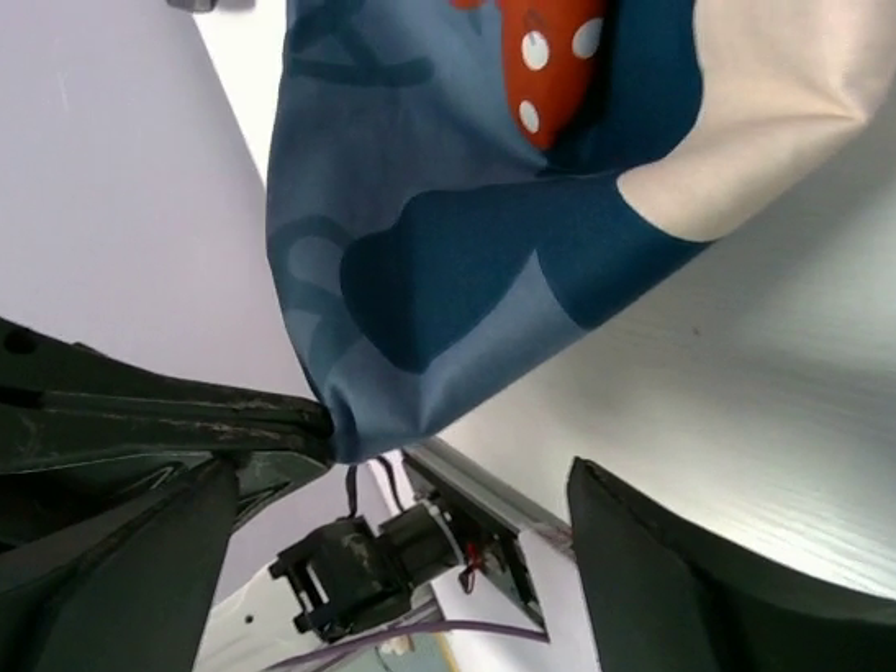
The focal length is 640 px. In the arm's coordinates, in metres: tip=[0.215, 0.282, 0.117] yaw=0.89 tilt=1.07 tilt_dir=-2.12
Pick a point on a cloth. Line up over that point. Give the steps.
Cloth: at (492, 171)
Spot straight below the gripper: (736, 312)
Error right in the image ≈ -0.078 m
Error up in the image ≈ 0.005 m
Image right, in the arm's axes = (cos(yaw), sin(yaw)) = (cos(0.89), sin(0.89)) = (0.629, 0.777)
Image up, in the arm's axes = (-sin(yaw), cos(yaw)) = (-0.777, 0.629)
Move = error right · image right + error up · image up = -0.078 · (0.629, 0.777) + 0.005 · (-0.777, 0.629) = (-0.053, -0.057) m
Goal = tip + move = (0.215, 0.282) + (-0.053, -0.057) = (0.162, 0.225) m
Length of the move = √((-0.053)² + (-0.057)²) = 0.078 m
Lined up before the move (within 0.02 m)? 0.078 ≥ 0.02, so no
